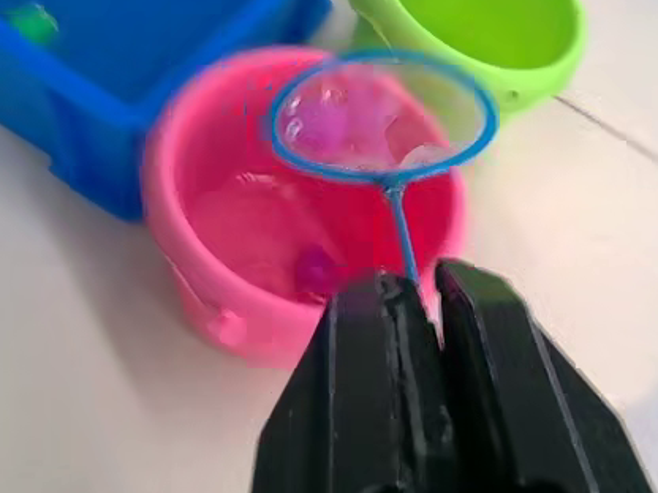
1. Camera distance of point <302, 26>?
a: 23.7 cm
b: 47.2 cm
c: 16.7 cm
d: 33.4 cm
d
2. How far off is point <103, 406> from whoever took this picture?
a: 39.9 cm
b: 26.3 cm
b
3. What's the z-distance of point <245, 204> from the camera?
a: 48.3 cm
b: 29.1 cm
b
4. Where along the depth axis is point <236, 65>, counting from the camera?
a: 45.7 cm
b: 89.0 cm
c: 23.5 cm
c
